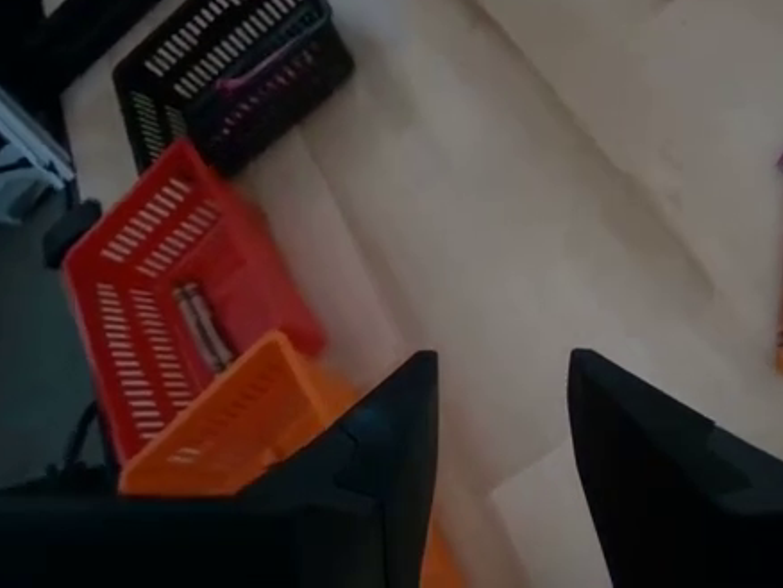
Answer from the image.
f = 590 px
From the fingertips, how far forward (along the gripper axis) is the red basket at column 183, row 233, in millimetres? Approx. 264 millimetres.
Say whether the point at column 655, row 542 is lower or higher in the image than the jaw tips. Lower.
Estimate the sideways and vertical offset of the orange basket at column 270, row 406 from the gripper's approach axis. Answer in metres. 0.102 metres to the left; 0.113 metres down.
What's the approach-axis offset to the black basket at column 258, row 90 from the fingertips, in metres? Approx. 0.266 metres.
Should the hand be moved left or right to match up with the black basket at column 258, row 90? Left.
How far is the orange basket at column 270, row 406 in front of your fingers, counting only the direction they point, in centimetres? Approx. 15.6 centimetres.
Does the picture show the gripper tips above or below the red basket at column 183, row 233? Below.
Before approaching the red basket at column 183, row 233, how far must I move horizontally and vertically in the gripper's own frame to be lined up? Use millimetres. 183 millimetres to the left; 54 millimetres down.
